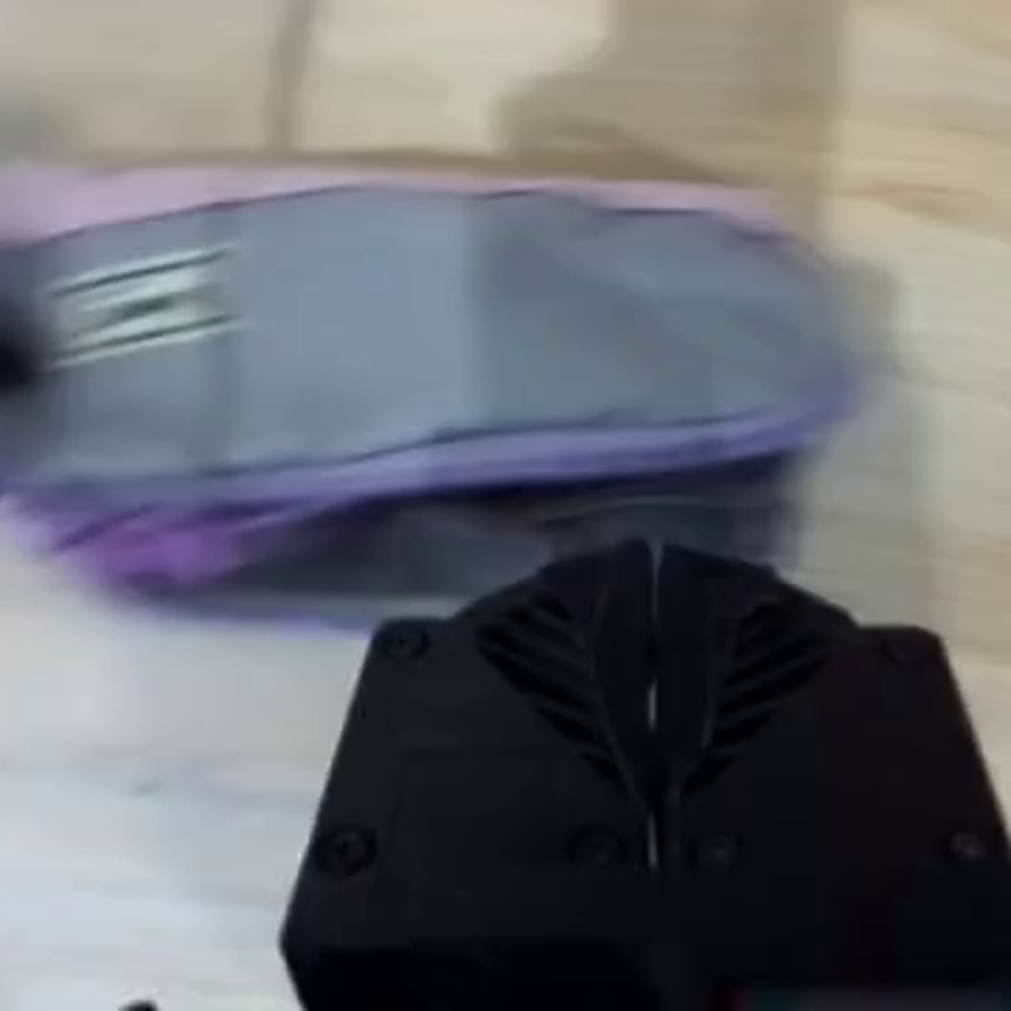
Give me the width of the bag near (x=414, y=380), please. Tell me briefly.
=> Roughly 4.0 inches.
How long is the bag near (x=414, y=380) in actual size? Tell me briefly.
=> Around 6.9 inches, longest side.
